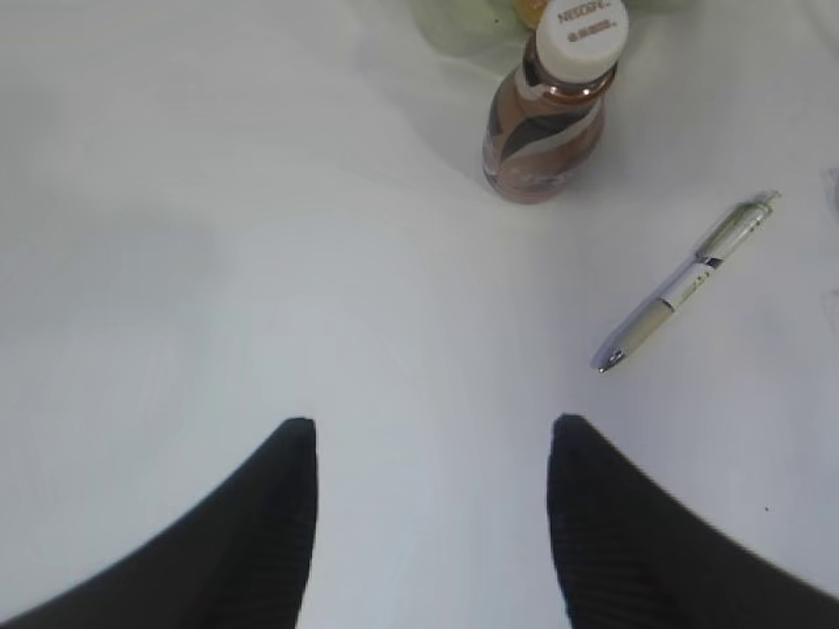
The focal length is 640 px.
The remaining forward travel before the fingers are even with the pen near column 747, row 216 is 27.0 cm.
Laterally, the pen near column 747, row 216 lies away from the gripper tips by 18.7 cm to the right.
